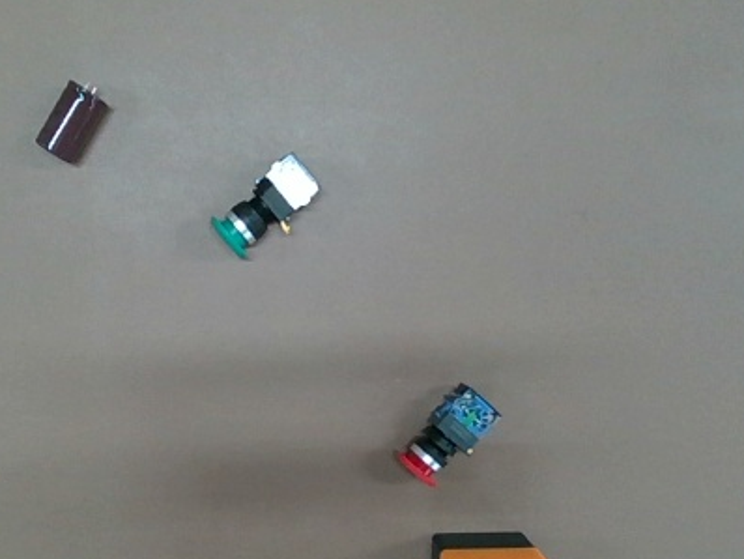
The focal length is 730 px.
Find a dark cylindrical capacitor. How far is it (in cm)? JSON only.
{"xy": [70, 128], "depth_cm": 51.2}
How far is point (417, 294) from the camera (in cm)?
55.6
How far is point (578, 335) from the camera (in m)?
0.561
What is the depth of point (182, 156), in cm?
53.7
